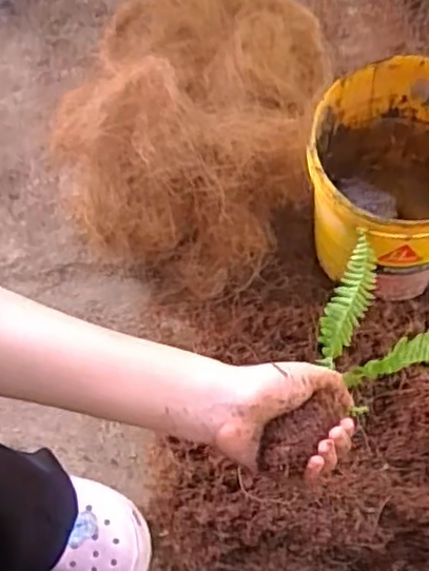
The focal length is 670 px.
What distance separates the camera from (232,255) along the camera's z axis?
2.534 ft

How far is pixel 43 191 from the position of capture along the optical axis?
89.9cm

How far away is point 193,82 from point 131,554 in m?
0.500

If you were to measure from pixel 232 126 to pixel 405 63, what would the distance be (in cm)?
18.1

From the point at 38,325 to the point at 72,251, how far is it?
1.467 feet

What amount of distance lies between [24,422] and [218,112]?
397mm

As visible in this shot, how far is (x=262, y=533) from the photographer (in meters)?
0.645

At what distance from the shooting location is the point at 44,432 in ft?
2.482

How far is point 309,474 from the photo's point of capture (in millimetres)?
440

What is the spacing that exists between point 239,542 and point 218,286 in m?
0.294

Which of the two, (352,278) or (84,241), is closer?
(352,278)

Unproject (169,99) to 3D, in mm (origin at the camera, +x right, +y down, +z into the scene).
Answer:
(-42, -178, 713)

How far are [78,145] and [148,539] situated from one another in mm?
413

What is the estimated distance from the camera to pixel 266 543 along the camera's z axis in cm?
64.6

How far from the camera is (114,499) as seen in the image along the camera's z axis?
69.6cm

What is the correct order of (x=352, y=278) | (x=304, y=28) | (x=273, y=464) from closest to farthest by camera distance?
1. (x=273, y=464)
2. (x=352, y=278)
3. (x=304, y=28)

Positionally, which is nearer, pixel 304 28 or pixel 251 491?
pixel 251 491

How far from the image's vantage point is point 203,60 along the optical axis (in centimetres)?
77.7

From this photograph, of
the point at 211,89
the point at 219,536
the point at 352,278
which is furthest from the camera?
the point at 211,89

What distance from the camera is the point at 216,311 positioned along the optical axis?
0.787 meters

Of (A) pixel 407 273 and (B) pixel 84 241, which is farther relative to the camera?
(B) pixel 84 241

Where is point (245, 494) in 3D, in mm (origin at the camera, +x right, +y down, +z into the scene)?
(30, 215, 660)

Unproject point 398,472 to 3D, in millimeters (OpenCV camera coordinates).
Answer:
(193, 195, 662)
